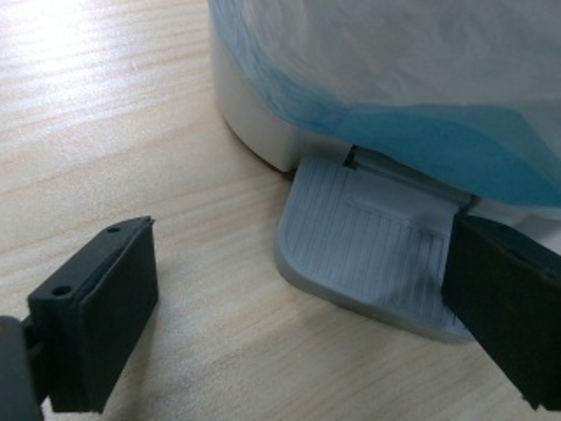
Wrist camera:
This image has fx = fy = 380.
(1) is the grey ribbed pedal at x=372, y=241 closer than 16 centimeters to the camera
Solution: Yep.
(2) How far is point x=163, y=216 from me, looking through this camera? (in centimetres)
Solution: 12 centimeters.
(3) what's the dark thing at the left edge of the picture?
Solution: a black gripper finger
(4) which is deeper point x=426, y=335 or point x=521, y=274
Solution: Point x=426, y=335.
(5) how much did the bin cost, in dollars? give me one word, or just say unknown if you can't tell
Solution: unknown
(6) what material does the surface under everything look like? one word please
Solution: wood
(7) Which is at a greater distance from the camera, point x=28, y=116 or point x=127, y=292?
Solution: Point x=28, y=116.
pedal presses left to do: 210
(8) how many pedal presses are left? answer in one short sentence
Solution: there are 210 pedal presses left.
